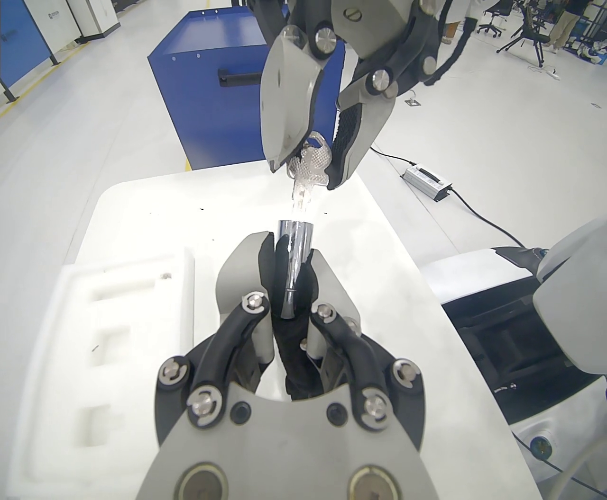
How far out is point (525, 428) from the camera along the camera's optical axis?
427 mm

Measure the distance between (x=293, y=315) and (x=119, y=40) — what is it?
259.21 inches

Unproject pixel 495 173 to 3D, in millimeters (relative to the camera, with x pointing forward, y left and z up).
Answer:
(1510, -1438, 571)

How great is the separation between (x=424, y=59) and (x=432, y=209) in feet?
4.785

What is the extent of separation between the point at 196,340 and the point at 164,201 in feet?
1.066

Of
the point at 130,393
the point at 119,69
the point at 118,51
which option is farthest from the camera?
the point at 118,51

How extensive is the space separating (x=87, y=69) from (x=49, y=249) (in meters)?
3.590

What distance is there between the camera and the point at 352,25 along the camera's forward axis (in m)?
0.100

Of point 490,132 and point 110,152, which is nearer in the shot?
point 110,152

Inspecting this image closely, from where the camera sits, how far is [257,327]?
8.0 cm

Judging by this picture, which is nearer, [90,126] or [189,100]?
[189,100]

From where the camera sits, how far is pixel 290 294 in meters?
0.111

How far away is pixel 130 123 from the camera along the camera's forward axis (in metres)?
1.948

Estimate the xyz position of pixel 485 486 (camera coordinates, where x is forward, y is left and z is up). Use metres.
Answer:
(0.216, -0.216, -0.258)

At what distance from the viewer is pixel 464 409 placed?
26.3 centimetres

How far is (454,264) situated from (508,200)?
1.139 metres

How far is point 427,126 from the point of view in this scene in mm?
1889

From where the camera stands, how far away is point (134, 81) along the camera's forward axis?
253.3 centimetres

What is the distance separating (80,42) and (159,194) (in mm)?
6452

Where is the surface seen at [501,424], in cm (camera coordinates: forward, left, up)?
(25.0, -25.9, -20.8)

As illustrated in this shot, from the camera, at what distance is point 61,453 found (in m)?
0.213

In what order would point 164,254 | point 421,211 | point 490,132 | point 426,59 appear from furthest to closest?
point 490,132
point 421,211
point 164,254
point 426,59

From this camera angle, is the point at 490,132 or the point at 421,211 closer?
the point at 421,211
